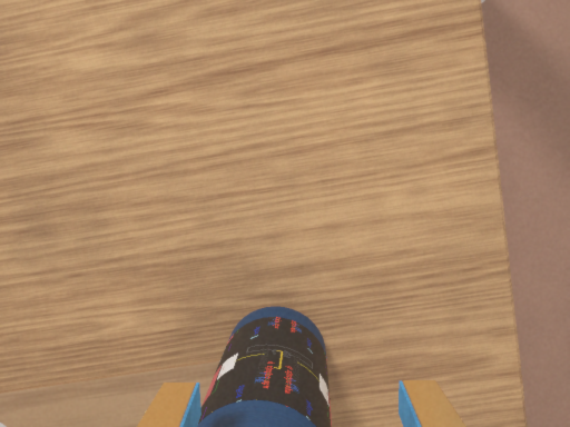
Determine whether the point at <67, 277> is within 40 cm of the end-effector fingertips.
Yes.
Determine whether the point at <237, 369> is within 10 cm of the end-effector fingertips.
Yes.
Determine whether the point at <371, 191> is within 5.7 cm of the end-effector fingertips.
No.
